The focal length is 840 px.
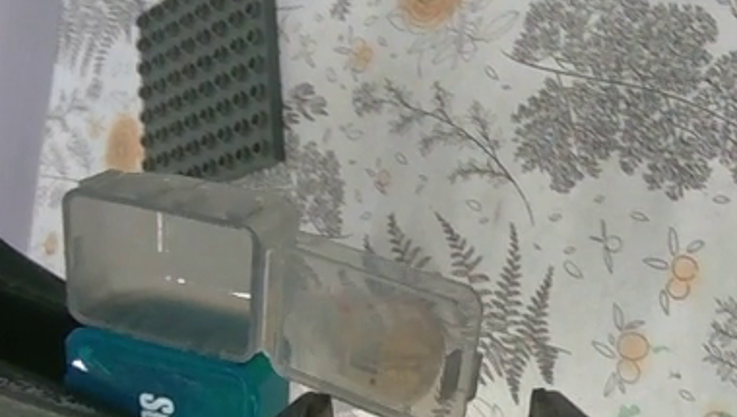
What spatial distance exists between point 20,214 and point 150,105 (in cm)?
23.0

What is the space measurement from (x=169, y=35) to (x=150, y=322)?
1.385 ft

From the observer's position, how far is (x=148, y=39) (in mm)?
566

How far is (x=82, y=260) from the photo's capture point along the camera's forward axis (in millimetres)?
156

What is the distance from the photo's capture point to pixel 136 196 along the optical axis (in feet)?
0.50

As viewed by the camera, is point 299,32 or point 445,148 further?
point 299,32

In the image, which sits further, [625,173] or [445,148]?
[445,148]

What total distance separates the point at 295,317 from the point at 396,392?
0.93 inches

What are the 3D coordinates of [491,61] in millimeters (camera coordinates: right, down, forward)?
(56, -65, 383)

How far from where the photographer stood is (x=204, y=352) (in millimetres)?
152

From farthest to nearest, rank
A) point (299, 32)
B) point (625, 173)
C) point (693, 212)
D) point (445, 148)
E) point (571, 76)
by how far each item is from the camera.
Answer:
point (299, 32) > point (445, 148) > point (571, 76) > point (625, 173) > point (693, 212)

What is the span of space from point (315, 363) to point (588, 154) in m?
0.22

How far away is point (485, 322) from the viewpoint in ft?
1.21

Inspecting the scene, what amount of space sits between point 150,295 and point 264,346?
0.02 metres

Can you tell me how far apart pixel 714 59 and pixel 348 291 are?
0.21m

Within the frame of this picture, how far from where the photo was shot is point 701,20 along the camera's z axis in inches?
12.43

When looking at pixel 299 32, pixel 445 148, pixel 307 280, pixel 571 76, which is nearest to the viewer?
pixel 307 280

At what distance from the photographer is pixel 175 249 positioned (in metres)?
0.15

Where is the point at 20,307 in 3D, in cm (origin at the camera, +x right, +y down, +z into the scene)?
(-7.8, 2.3, 19.3)

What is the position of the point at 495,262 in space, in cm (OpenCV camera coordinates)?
(5.7, 2.4, 36.9)

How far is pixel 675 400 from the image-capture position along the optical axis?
303mm

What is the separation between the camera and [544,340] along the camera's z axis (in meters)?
0.35
